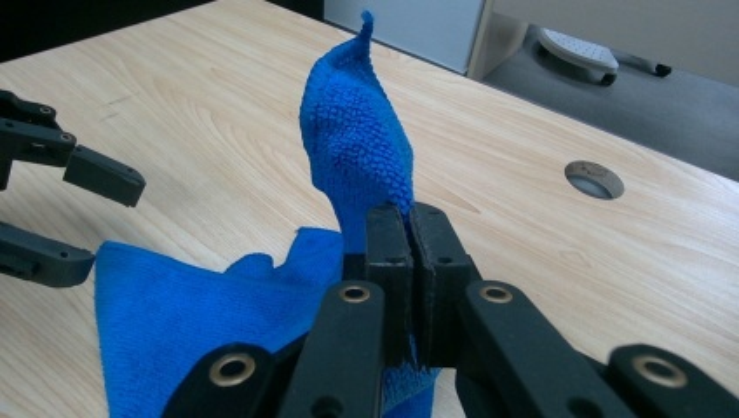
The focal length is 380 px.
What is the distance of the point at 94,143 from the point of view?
0.320 m

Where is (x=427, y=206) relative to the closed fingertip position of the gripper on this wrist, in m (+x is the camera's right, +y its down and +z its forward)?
(0.008, -0.007, -0.003)

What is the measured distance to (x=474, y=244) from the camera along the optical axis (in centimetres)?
27.0

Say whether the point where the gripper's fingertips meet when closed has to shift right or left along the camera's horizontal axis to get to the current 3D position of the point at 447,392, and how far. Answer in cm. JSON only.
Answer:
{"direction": "right", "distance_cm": 3.3}

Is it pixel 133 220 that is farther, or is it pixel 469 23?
pixel 469 23

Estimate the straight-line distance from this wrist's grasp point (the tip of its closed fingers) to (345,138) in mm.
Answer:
32

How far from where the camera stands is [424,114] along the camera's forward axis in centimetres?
38.1

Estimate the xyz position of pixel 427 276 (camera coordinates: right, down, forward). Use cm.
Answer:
(1.2, 1.4, 7.6)

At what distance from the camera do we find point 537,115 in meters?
0.393

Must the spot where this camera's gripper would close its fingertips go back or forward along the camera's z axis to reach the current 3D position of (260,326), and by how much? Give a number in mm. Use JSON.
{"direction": "forward", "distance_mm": 97}

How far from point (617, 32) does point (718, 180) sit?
42.33 inches

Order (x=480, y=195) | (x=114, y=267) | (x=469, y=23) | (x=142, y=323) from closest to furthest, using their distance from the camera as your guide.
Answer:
(x=142, y=323), (x=114, y=267), (x=480, y=195), (x=469, y=23)

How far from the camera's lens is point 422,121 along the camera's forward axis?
14.62 inches

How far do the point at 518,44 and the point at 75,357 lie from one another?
2.036 meters

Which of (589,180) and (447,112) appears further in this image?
(447,112)

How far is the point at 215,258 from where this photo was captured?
249mm

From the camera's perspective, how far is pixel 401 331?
7.8 centimetres

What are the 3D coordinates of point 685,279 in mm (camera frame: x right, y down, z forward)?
(220, 49, 261)

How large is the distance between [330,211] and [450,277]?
21.3cm

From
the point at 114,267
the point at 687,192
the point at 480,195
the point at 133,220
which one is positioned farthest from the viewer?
the point at 687,192

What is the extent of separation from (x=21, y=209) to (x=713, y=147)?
1908 mm

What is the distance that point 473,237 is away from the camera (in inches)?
10.80

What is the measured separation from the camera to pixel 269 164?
1.034 feet

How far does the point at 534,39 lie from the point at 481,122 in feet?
6.214

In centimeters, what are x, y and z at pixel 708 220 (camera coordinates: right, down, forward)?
(27.3, 1.0, 30.2)

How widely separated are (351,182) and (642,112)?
184.1cm

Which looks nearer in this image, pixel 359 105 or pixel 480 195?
pixel 359 105
